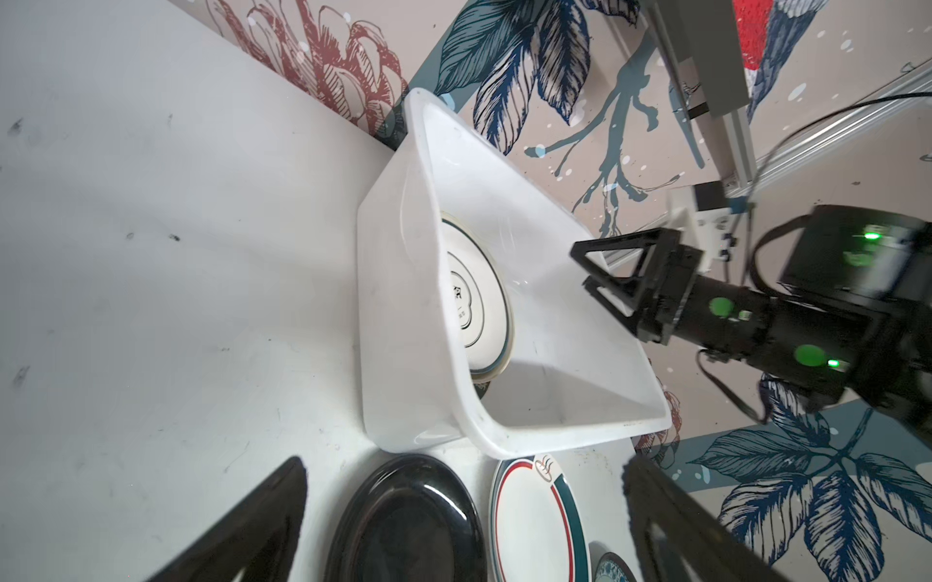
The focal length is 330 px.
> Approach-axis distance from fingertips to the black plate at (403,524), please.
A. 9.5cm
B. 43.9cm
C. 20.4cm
A
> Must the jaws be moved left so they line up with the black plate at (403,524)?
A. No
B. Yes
B
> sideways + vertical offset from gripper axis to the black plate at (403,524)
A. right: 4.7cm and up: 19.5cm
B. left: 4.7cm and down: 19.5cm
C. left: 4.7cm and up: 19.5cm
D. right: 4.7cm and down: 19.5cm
B
